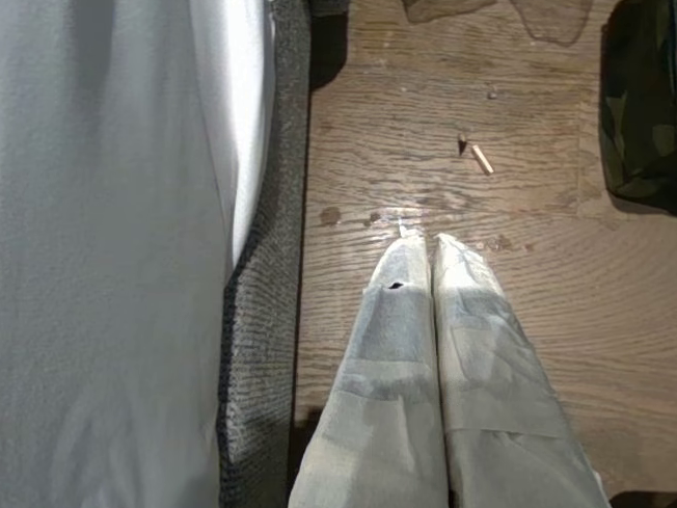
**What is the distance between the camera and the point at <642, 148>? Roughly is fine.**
around 57 cm

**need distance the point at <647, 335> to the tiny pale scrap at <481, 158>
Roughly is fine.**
around 23 cm

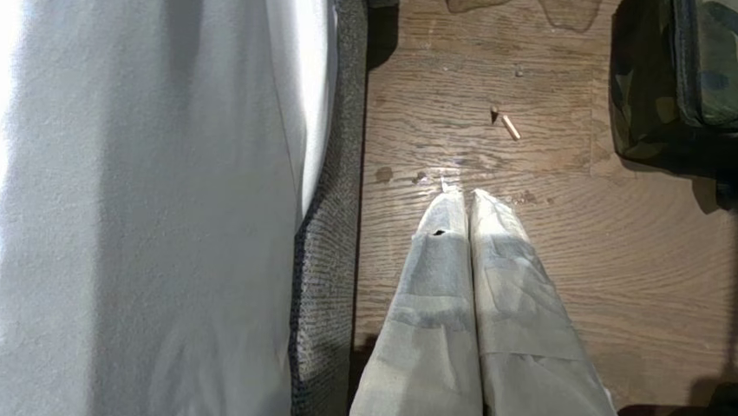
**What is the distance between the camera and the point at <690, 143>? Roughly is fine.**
around 53 cm

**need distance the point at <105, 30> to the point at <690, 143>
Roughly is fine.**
around 55 cm

